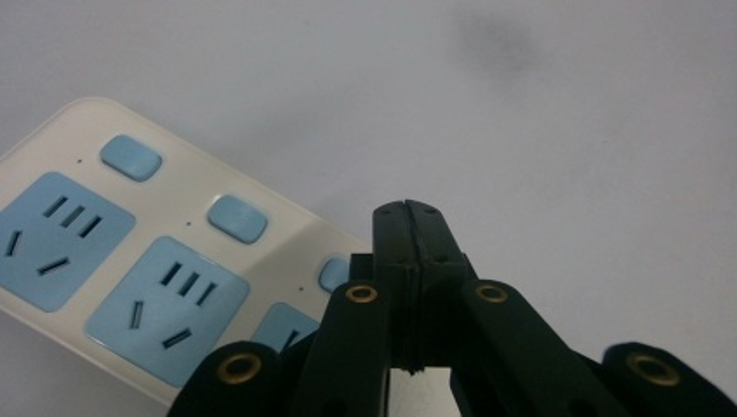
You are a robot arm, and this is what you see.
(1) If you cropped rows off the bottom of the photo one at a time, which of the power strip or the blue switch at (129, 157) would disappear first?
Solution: the power strip
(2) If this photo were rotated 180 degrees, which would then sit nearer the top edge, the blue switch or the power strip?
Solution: the power strip
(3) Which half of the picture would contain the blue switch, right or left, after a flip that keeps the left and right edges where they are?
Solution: left
